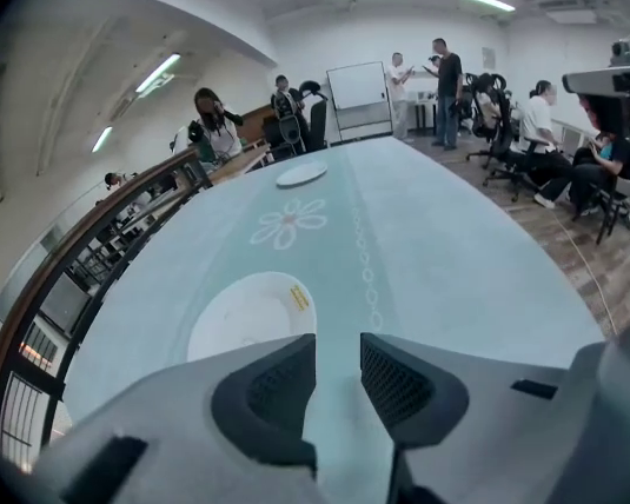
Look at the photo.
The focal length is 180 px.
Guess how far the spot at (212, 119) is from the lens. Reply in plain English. I'd estimate 1.35 m.
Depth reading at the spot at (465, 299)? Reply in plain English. Approximately 0.12 m.
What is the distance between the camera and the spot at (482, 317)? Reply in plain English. It's 0.11 m away.
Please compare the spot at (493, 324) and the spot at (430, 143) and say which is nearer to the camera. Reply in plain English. The spot at (493, 324) is closer.
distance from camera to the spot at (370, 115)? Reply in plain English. Estimated at 3.25 m.
